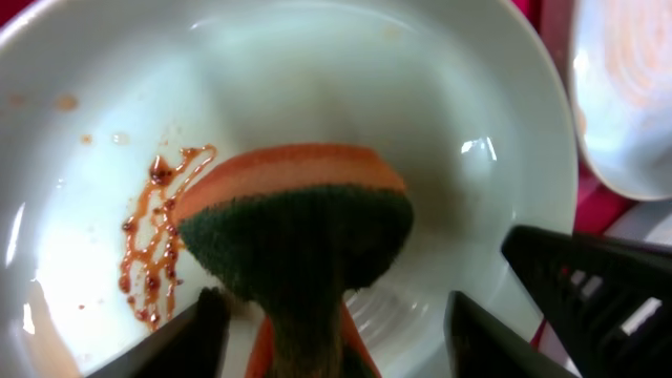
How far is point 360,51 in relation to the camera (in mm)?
98

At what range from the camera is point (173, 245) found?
9.4 centimetres

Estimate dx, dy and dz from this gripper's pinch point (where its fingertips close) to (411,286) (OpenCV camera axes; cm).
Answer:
(2.9, 0.3, 3.7)

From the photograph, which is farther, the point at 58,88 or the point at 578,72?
the point at 578,72

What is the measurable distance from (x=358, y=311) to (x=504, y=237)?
0.07 m

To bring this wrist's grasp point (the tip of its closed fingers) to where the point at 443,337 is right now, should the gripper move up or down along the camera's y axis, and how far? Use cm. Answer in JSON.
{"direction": "down", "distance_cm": 3.1}

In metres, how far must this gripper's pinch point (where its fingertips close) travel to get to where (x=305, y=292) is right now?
0.02

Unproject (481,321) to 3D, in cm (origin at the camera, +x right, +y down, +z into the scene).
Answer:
(3.1, 2.9, 7.4)

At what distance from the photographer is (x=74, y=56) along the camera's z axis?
74mm

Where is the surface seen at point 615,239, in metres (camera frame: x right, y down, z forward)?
(0.101, 0.018, 0.123)

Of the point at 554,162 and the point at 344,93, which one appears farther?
the point at 554,162

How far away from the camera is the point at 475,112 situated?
0.12 metres

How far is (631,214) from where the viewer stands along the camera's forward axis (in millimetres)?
173

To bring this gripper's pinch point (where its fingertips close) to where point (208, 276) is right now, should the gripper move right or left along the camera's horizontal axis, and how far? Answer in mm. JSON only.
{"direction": "left", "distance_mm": 37}

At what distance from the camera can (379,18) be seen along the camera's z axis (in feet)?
0.32

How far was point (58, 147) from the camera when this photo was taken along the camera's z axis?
0.08 m

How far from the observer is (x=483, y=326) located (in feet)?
0.23

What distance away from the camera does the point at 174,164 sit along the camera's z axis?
3.47 inches

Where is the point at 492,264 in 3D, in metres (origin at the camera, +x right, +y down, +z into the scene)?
(0.067, 0.032, 0.147)

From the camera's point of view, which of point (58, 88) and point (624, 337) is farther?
point (624, 337)

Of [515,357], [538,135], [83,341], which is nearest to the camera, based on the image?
[515,357]

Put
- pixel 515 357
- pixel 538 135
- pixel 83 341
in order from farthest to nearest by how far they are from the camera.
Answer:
pixel 538 135 > pixel 83 341 > pixel 515 357

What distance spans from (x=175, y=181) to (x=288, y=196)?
36 millimetres

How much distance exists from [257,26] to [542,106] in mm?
102

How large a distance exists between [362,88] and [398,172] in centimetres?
3.0

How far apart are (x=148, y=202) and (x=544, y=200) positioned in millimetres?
141
